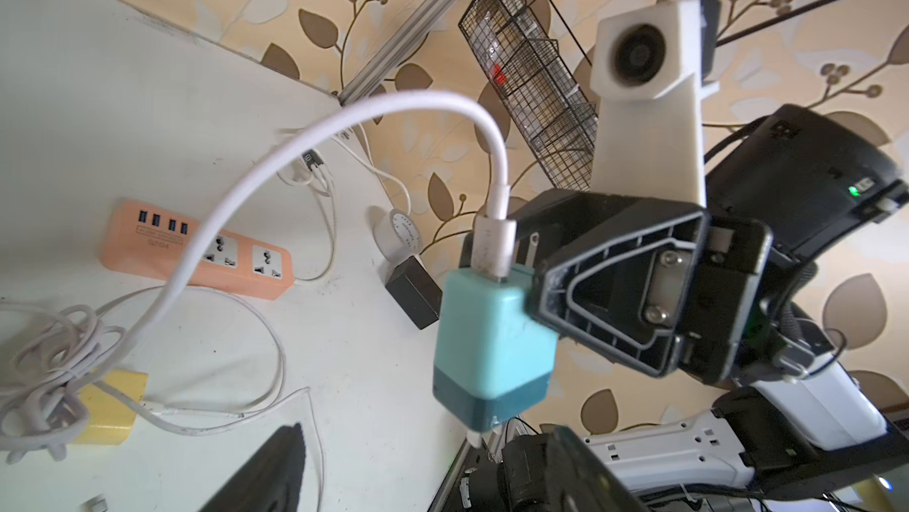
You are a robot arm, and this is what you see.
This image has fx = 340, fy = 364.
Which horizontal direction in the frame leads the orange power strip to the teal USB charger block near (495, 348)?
right
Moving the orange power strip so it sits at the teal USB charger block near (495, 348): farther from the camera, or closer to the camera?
closer
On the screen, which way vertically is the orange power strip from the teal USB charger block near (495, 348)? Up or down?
up
